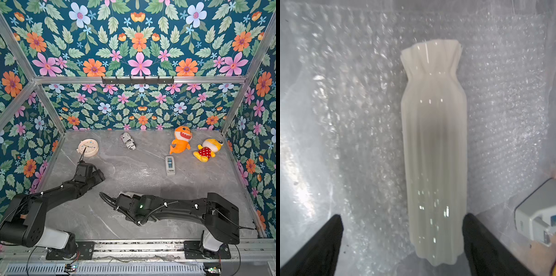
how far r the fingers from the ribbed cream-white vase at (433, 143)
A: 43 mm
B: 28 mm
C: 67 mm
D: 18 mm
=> C: 67 mm
